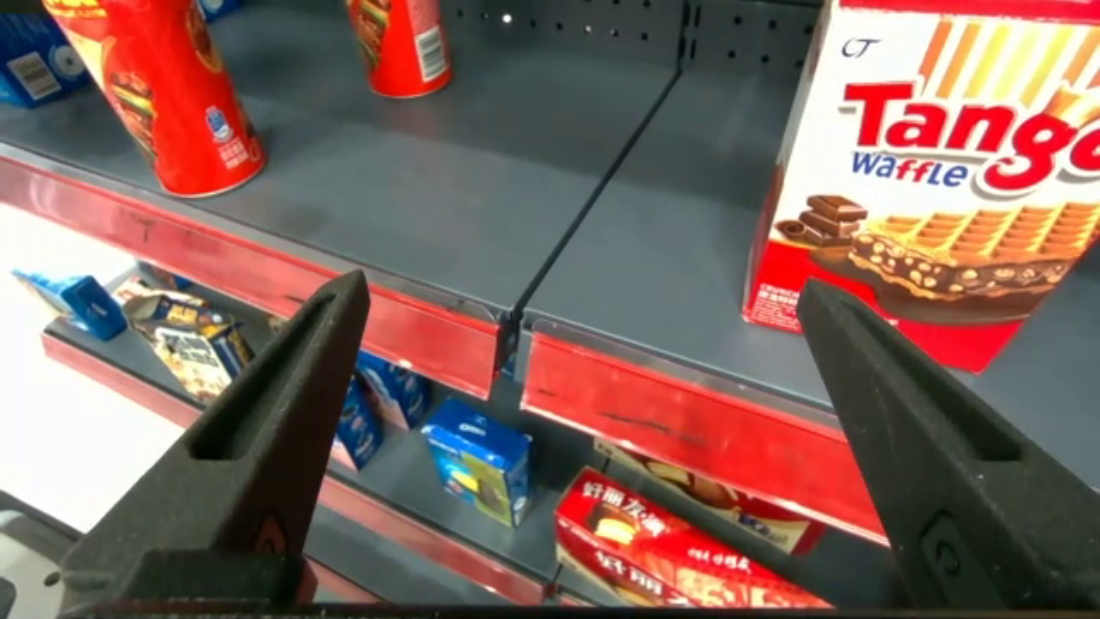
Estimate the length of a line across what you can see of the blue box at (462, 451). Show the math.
True size ≈ 12.6 cm
Endpoints: (423, 432), (529, 485)
Size in the image = sqrt((529 - 423)^2 + (485 - 432)^2) = 119 px
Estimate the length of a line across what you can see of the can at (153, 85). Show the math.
True size ≈ 6.6 cm
Endpoints: (115, 110), (213, 47)
Size in the image = sqrt((213 - 115)^2 + (110 - 47)^2) = 117 px
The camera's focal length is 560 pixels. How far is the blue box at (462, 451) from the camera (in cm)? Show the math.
Distance from the camera = focal length * true size / size in the image = 560 * 12.6 / 119 = 59.3 cm
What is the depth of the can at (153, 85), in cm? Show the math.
Distance from the camera = focal length * true size / size in the image = 560 * 6.6 / 117 = 31.6 cm
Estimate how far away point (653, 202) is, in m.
0.338
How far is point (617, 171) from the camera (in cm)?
36.1
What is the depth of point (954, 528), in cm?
7.4
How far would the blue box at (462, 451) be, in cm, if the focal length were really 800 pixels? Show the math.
Distance from the camera = focal length * true size / size in the image = 800 * 12.6 / 119 = 84.7 cm
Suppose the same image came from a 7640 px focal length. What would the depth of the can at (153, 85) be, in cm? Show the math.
Distance from the camera = focal length * true size / size in the image = 7640 * 6.6 / 117 = 431.0 cm
